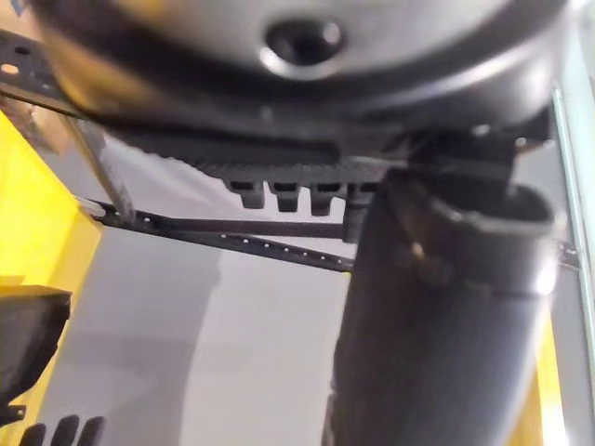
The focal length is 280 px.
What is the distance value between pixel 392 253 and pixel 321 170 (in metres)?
0.03

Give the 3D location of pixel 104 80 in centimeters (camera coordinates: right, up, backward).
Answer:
(-3.2, 2.5, -4.4)

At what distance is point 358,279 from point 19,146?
36.2 centimetres

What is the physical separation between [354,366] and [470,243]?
0.04m

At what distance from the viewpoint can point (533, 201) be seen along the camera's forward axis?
0.157 ft

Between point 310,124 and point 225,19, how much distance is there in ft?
0.06

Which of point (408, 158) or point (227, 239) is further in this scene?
point (227, 239)

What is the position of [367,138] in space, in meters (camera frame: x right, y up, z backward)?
(0.010, 0.018, -0.050)

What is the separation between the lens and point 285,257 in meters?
0.68

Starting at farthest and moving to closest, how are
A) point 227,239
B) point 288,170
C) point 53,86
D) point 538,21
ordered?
point 227,239 → point 53,86 → point 288,170 → point 538,21

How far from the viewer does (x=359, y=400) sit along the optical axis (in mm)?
63

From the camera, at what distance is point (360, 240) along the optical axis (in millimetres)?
65

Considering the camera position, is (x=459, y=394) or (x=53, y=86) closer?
(x=459, y=394)

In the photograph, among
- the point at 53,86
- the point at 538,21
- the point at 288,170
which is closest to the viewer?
the point at 538,21

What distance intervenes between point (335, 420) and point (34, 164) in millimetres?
397

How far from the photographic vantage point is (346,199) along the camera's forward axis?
99 mm

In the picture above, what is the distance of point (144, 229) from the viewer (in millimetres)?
619

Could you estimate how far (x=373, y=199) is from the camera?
0.198 ft

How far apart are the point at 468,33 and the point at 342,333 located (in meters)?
0.06

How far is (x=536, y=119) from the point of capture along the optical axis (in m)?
0.05

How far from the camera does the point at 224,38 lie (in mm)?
40

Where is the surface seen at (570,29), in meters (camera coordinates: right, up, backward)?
(0.042, 0.033, -0.043)
